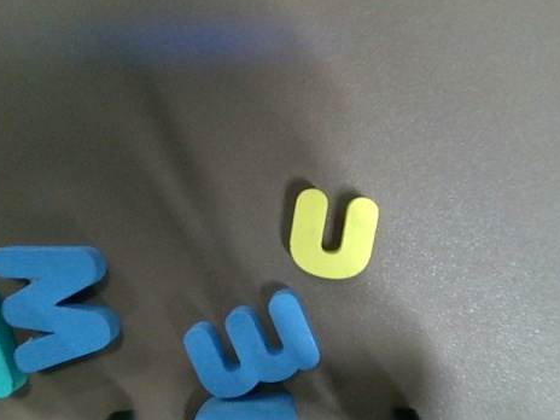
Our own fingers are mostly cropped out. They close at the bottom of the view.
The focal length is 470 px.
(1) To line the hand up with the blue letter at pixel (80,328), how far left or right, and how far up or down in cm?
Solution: 5.4 centimetres left, 3.9 centimetres up
